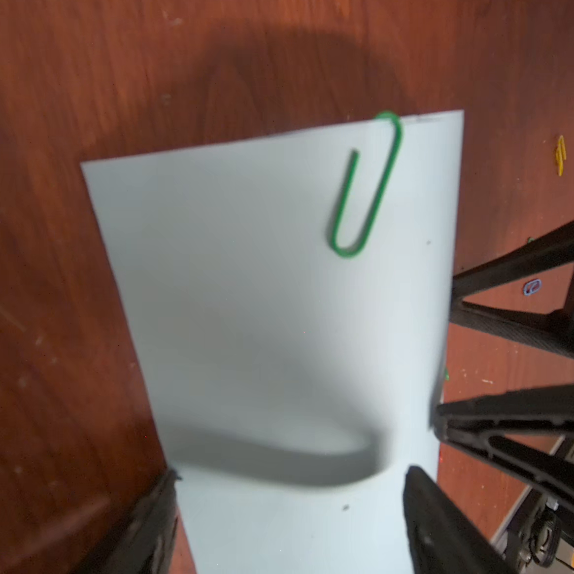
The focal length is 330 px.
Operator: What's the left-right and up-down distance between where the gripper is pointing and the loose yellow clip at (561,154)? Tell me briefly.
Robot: 181 millimetres right and 64 millimetres up, then it's aligned.
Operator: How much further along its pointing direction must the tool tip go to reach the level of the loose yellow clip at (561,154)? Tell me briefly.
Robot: Estimated 175 millimetres.
